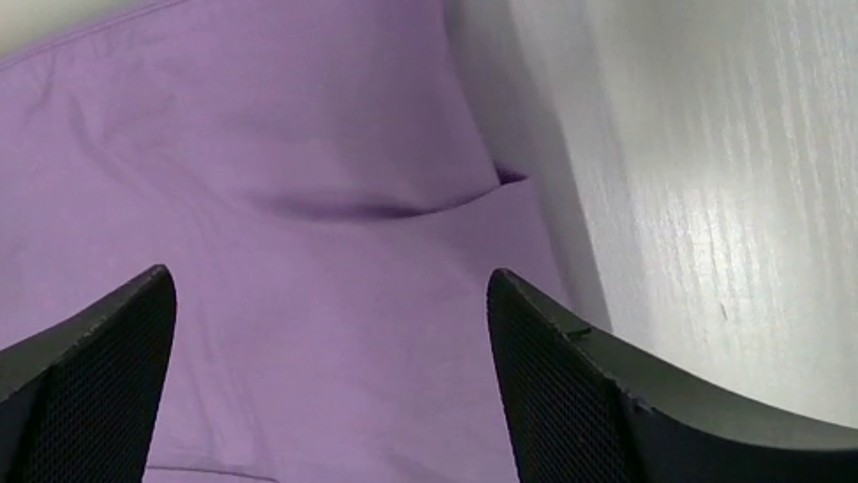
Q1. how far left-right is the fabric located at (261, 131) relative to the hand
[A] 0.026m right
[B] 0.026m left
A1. B

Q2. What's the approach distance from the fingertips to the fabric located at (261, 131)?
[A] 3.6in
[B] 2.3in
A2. A

